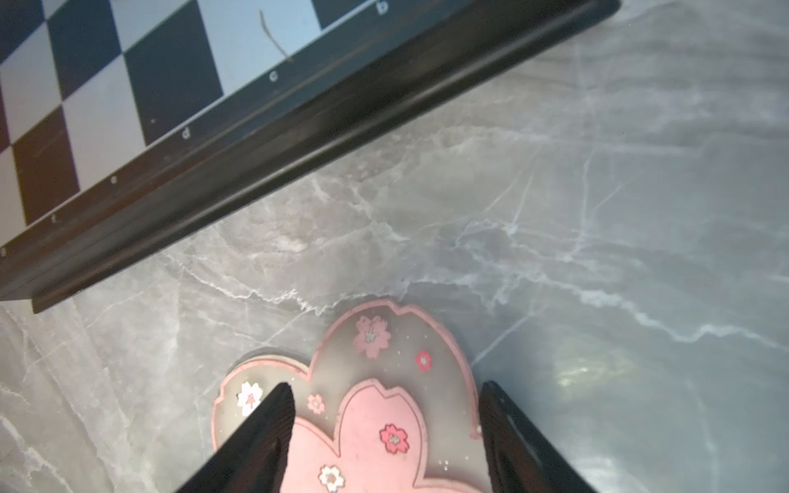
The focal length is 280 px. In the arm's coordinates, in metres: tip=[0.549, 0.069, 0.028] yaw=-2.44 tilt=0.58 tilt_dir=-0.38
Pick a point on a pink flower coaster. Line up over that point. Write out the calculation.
Pink flower coaster: at (384, 391)
Spot straight below the gripper: (391, 380)
Gap right in the picture ≈ -0.003 m
Gap up in the picture ≈ -0.004 m
Picture right, in the arm's axes = (cos(yaw), sin(yaw)) = (cos(-2.44), sin(-2.44)) = (-0.764, -0.645)
Picture up, in the arm's axes = (-sin(yaw), cos(yaw)) = (0.645, -0.764)
Move = gap right × picture right + gap up × picture up = -0.003 × (-0.764, -0.645) + (-0.004) × (0.645, -0.764) = (0.000, 0.005) m
Target = tip + move = (0.549, 0.069) + (0.000, 0.005) = (0.549, 0.074) m
Distance to move = √(0.000² + 0.005²) = 0.005 m
Already lined up (within 0.02 m)? 0.005 < 0.02, so yes
